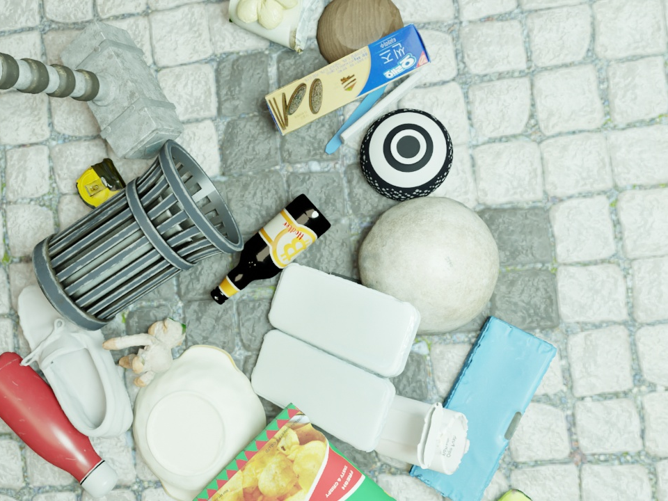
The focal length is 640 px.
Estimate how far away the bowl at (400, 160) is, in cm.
81.5
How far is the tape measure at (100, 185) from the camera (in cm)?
89.6
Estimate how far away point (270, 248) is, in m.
0.81
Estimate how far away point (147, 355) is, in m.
0.82
